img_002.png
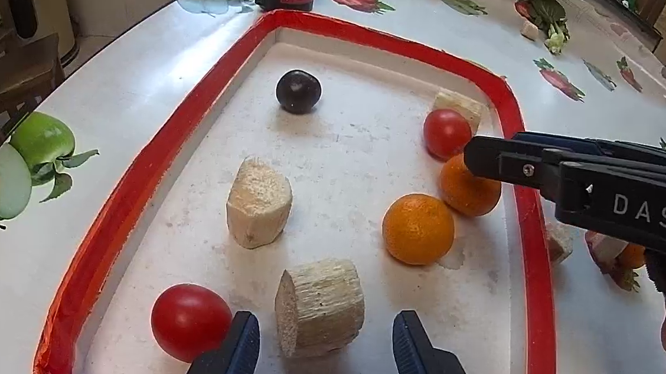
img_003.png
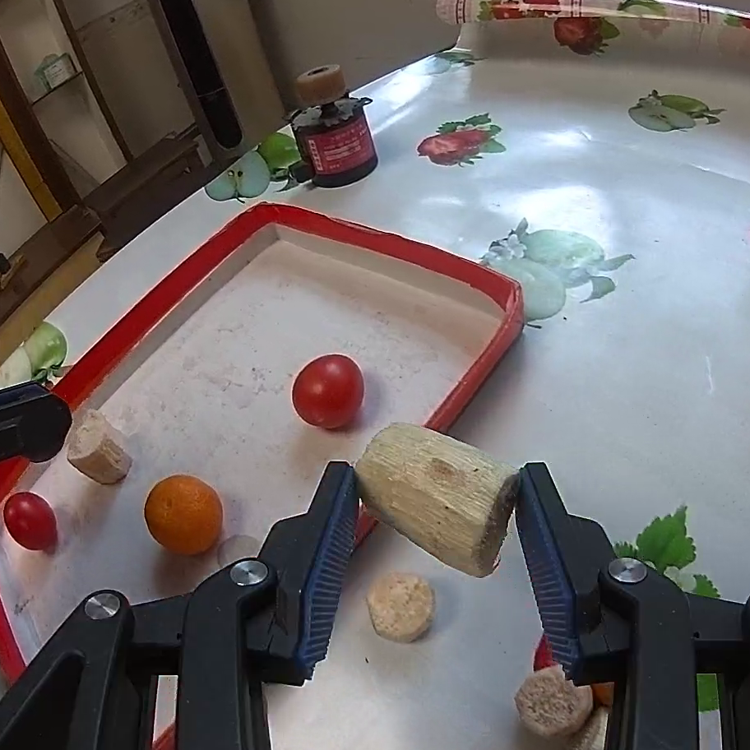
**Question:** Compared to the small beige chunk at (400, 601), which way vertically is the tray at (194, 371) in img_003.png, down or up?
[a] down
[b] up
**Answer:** b

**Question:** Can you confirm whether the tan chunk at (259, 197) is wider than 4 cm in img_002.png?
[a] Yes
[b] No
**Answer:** b

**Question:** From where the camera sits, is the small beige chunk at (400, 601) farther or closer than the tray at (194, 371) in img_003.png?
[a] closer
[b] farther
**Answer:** a

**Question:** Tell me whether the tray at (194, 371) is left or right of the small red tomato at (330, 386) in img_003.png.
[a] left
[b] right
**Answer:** a

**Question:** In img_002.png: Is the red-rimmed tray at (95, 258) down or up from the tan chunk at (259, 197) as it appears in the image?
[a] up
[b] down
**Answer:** b

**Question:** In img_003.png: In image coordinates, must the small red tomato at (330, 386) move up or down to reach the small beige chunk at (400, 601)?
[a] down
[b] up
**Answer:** a

